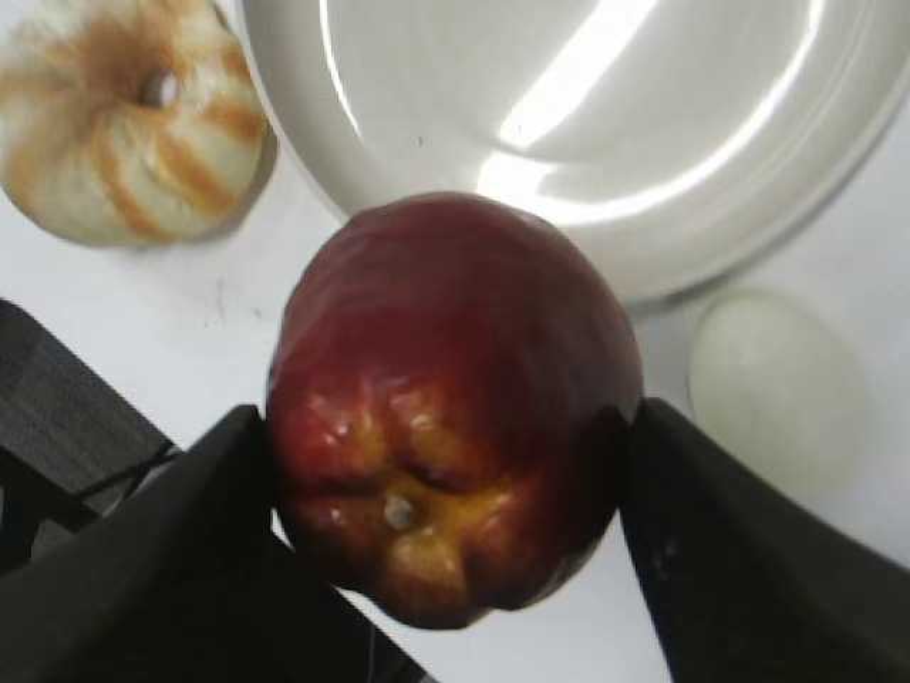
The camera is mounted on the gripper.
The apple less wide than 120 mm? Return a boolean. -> true
